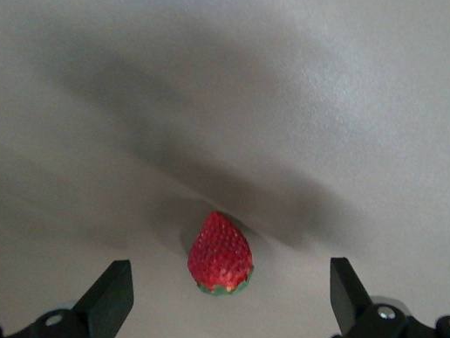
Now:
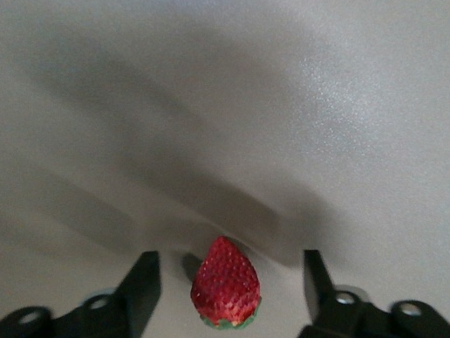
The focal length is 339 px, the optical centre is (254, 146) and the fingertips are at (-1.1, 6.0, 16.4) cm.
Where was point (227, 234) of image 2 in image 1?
[221, 209]
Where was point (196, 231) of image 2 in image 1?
[192, 207]
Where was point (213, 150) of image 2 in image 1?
[210, 136]
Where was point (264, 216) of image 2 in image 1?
[262, 199]
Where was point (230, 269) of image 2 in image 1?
[223, 240]
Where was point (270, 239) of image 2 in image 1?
[267, 219]
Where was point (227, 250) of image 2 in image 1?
[220, 223]
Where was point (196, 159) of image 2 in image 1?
[193, 143]
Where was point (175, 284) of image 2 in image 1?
[174, 257]
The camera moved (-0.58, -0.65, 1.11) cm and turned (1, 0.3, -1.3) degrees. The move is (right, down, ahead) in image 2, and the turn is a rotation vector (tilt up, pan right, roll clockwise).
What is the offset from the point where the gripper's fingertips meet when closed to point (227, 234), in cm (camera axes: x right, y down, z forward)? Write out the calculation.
In image 1: (221, 209)
Lens distortion: small
Corrected for the turn = (221, 209) rotated by (-1, -0.3, 1.3) degrees = (218, 214)
Disparity in y = 214 − 234 = -20 px
Pixels from centre = 214 − 146 = 68 px
Depth = (focal length × move down − pixels from centre × move ahead) ÷ disparity = (339 × (-0.65) − 68 × 1.11) ÷ (-20) = (-220.35 − 75.48) ÷ (-20) = -295.83 ÷ (-20) = 14.8 cm
Right of the camera = (x − centre x) × depth ÷ focal length = (227 − 254) × 14.8 ÷ 339 = -1.2 cm
Down from the camera = (y − centre y) × depth ÷ focal length = (234 − 146) × 14.8 ÷ 339 = 3.8 cm
From the fingertips = (right, down, depth) − fingertips = (-1.2, 3.8, 14.8) − (-1.1, 6.0, 16.4) = (-0.1, -2.2, -1.6) cm
Is that point where the fingertips would close? no
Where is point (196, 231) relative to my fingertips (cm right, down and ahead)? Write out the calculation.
In image 1: (192, 207)
Lens distortion: small
Corrected for the turn = (192, 207) rotated by (-1, -0.3, 1.3) degrees = (189, 212)
Disparity in y = 212 − 231 = -19 px
Pixels from centre = 212 − 146 = 66 px
Depth = (focal length × move down − pixels from centre × move ahead) ÷ disparity = (339 × (-0.65) − 66 × 1.11) ÷ (-19) = (-220.35 − 73.26) ÷ (-19) = -293.61 ÷ (-19) = 15.5 cm
Right of the camera = (x − centre x) × depth ÷ focal length = (196 − 254) × 15.5 ÷ 339 = -2.7 cm
Down from the camera = (y − centre y) × depth ÷ focal length = (231 − 146) × 15.5 ÷ 339 = 3.9 cm
From the fingertips = (right, down, depth) − fingertips = (-2.7, 3.9, 15.5) − (-1.1, 6.0, 16.4) = (-1.6, -2.1, -0.9) cm
Is that point where the fingertips would close? no
